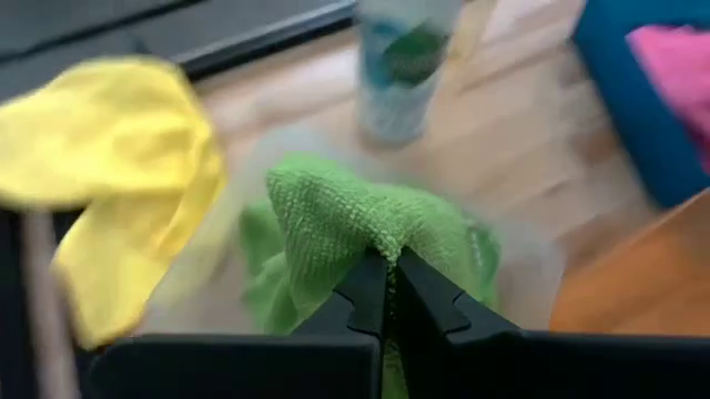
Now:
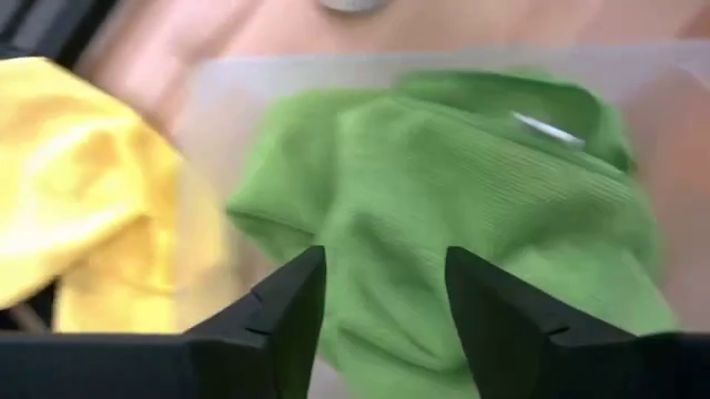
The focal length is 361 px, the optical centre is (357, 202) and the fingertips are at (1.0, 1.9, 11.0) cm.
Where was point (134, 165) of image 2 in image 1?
[194, 160]
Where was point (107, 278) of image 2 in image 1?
[119, 222]
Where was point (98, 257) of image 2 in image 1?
[125, 205]
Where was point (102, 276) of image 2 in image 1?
[117, 219]
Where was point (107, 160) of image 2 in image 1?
[176, 146]
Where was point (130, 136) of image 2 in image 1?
[202, 142]
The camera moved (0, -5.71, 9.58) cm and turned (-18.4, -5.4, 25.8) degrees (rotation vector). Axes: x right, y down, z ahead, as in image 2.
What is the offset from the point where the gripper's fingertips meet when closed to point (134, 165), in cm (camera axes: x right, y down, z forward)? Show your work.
Same point in image 1: (194, 160)
Lens distortion: small
Without the rotation = (194, 160) rotated by (18.4, 5.4, -25.8) degrees = (197, 115)
Disparity in x = 197 - 134 = 63 px
Pixels from centre = 197 - 357 = -160 px
Depth = (focal length * move right - pixels from centre * move ahead) / disparity = (361 * 0 - (-160) * 9.58) / 63 = (0 - (-1532.8)) / 63 = 1532.8 / 63 = 24.3 cm
Right of the camera ~ -15.2 cm
Down from the camera ~ -2.5 cm
From the fingertips = (right, down, depth) - fingertips = (-15.2, -2.5, 24.3) - (1.0, 1.9, 11.0) = (-16.2, -4.4, 13.3) cm
Between the fingers? no
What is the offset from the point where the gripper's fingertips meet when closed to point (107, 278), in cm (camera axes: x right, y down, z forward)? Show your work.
Same point in image 1: (119, 222)
Lens distortion: small
Without the rotation = (119, 222) rotated by (18.4, 5.4, -25.8) degrees = (172, 200)
Disparity in y = 200 - 278 = -78 px
Pixels from centre = 200 - 202 = -2 px
Depth = (focal length * move down - pixels from centre * move ahead) / disparity = (361 * (-5.71) - (-2) * 9.58) / (-78) = (-2061.31 - (-19.16)) / (-78) = -2042.15 / (-78) = 26.2 cm
Right of the camera ~ -18.4 cm
Down from the camera ~ 5.6 cm
From the fingertips = (right, down, depth) - fingertips = (-18.4, 5.6, 26.2) - (1.0, 1.9, 11.0) = (-19.4, 3.7, 15.2) cm
Between the fingers? no
